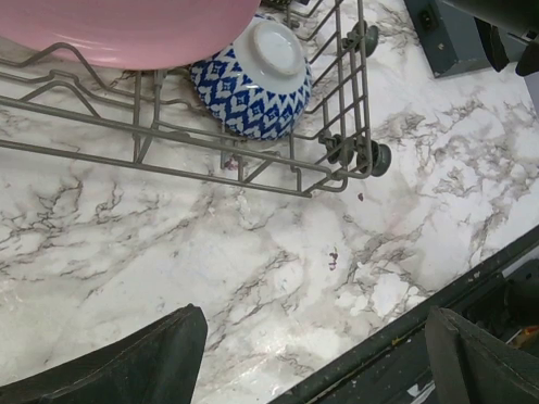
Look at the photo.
[request] how far left or right do the fingers have to go to be in line with the pink plate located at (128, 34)
[mm]
[reply] Left by 139 mm.
[request] Distance the end effector must still advance to draw level with the pink plate, in mm?
[reply] 237 mm.
[request] remaining gripper advance to the blue-white bowl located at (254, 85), in mm?
[reply] 257 mm.
[request] In this image, how far are the gripper's fingertips from the rack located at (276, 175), in mm?
[reply] 292 mm.
